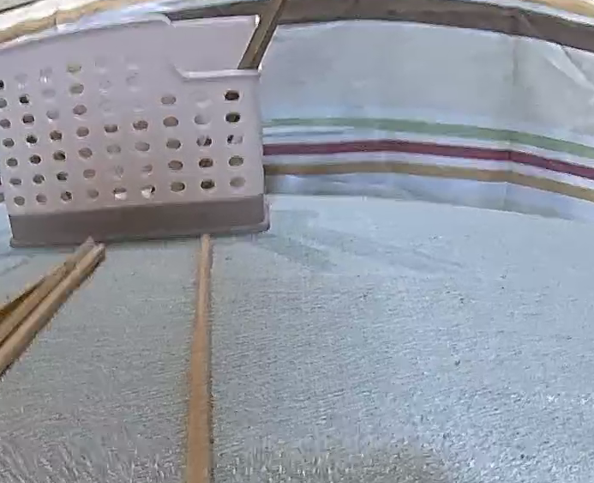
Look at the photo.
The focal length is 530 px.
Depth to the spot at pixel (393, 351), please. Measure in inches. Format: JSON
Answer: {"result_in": 7.9}
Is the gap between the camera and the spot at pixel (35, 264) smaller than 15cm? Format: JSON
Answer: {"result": false}
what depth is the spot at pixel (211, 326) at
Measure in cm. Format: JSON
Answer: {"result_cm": 21.7}
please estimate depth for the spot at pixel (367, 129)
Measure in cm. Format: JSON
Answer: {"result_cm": 49.9}
